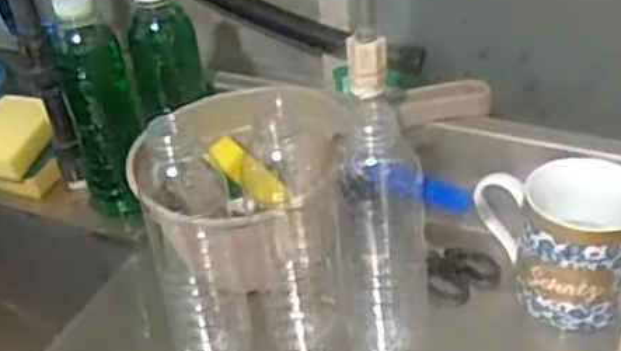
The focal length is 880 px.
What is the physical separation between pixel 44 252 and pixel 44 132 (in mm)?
204

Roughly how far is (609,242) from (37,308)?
2.285 ft

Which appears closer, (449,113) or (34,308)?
(449,113)

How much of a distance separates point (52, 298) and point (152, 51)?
0.420 meters

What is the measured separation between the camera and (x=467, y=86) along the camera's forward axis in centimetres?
72.5

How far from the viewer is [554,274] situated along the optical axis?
638 mm

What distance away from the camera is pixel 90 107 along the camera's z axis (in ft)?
2.472

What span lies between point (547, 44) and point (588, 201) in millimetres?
148

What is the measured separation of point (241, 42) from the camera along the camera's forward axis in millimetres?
941

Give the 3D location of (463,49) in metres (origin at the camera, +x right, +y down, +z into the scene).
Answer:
(0.134, -0.110, 0.787)

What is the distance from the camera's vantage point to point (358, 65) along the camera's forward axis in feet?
2.046

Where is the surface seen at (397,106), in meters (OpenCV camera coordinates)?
(0.070, -0.056, 0.724)

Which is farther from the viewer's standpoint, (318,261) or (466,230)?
(466,230)

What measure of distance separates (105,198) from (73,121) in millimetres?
77

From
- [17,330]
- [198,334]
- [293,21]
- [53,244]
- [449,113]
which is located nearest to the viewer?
[198,334]

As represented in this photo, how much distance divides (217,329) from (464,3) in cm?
34.8

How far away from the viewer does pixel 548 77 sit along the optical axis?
2.503 ft

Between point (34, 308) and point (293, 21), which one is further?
point (34, 308)

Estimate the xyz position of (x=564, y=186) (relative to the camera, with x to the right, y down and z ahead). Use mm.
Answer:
(196, 8, 687)

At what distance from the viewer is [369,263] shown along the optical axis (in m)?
0.604

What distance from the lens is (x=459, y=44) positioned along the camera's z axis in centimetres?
78.7

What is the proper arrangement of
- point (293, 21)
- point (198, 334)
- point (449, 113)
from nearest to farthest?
point (198, 334) < point (449, 113) < point (293, 21)

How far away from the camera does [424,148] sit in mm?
732
